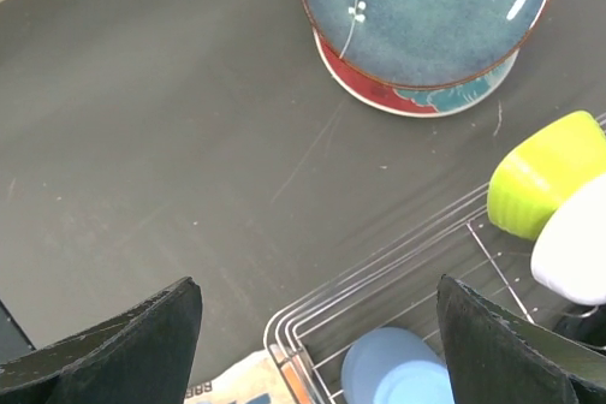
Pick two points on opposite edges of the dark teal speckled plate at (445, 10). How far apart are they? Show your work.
True span ≈ 19.7 cm
Endpoints: (307, 10), (541, 10)
Apparent span = 541 − 307 = 234 px
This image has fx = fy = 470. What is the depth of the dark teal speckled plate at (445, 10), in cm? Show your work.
Depth = focal length × true span ÷ apparent span = 470 × 19.7 ÷ 234 = 39.6 cm
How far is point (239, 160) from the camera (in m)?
0.48
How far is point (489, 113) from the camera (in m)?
0.49
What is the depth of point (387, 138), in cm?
48.8
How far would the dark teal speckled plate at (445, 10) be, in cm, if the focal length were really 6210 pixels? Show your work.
Depth = focal length × true span ÷ apparent span = 6210 × 19.7 ÷ 234 = 522.8 cm
